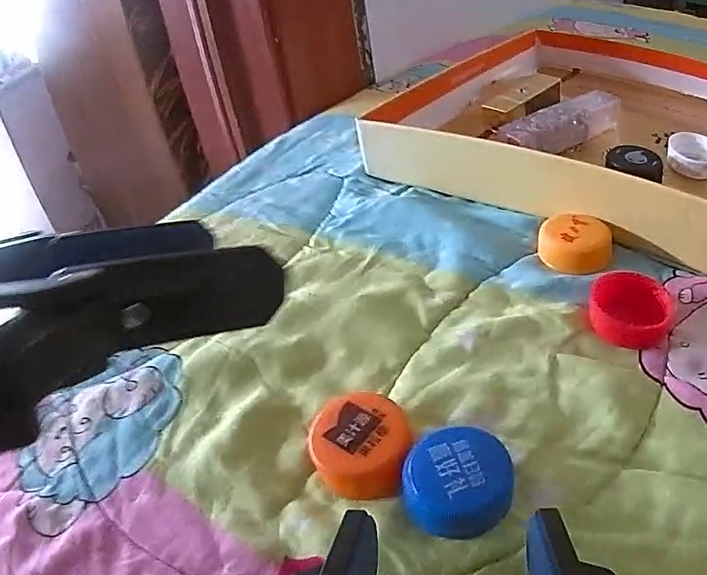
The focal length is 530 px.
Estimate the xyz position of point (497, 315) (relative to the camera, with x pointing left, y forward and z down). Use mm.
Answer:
(-51, 181, 9)

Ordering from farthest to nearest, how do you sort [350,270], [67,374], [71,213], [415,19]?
[71,213], [415,19], [350,270], [67,374]

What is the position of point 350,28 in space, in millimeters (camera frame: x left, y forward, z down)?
(11, 381, -206)

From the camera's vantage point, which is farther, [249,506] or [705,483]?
[249,506]

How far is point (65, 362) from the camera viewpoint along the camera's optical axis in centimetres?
7.8

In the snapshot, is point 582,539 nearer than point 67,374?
No

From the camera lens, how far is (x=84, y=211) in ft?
4.384

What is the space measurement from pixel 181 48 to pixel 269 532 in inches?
15.90

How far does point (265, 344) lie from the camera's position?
191mm

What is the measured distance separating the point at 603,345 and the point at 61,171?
1.459 metres

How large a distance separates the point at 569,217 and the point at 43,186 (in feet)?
4.791

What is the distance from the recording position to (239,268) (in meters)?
0.115

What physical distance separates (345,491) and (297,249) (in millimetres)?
126

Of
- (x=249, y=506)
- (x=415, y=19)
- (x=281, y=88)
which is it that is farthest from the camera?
(x=415, y=19)

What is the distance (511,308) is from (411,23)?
0.353 metres

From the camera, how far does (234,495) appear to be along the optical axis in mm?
147

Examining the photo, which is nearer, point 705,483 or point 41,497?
point 705,483

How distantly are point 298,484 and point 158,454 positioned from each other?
56 millimetres

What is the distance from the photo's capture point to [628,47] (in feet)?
1.077

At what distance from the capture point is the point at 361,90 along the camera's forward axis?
412 mm

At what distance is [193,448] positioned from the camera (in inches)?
6.46

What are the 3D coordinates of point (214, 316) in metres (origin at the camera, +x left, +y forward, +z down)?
(0.030, 0.112, 0.005)

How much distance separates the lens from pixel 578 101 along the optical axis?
0.261m
